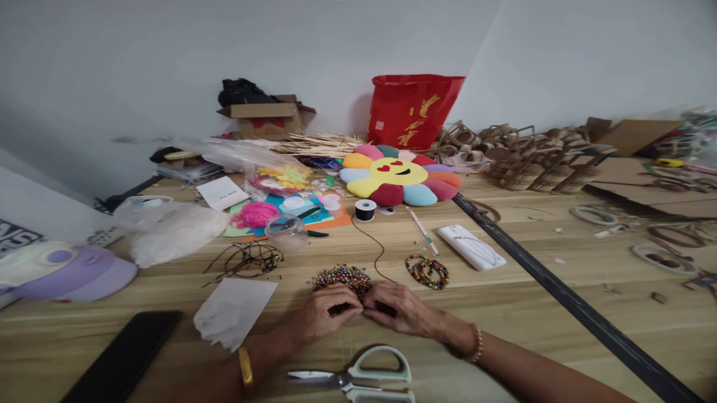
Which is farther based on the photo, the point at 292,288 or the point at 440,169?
the point at 440,169

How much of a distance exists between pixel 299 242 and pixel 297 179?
32.8cm

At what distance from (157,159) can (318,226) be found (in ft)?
2.326

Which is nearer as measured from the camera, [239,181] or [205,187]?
[205,187]

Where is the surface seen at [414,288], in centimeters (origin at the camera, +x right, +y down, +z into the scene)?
(12.6, 22.2, 34.9)

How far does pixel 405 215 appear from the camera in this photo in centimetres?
53.9

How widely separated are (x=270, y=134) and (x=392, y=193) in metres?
0.633

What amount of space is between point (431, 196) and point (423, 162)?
29.2 cm

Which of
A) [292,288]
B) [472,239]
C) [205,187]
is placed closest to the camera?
[292,288]

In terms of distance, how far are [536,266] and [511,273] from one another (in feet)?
0.249

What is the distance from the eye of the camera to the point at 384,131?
0.786 meters

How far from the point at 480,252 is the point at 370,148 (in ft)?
2.122

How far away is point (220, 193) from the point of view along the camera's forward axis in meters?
0.537

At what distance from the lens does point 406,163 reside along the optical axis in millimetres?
752

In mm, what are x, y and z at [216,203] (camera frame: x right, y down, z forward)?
(-404, -5, 521)

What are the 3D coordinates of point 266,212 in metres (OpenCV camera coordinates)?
(-0.235, 0.026, 0.482)

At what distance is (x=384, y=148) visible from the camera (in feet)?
2.555

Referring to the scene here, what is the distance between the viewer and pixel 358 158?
2.436 feet

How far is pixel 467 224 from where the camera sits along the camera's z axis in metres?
0.507

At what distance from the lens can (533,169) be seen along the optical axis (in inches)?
24.27

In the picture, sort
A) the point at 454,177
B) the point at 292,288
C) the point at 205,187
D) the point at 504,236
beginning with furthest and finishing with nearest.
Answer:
1. the point at 454,177
2. the point at 205,187
3. the point at 504,236
4. the point at 292,288

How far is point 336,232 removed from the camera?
476mm

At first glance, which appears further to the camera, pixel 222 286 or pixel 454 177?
pixel 454 177
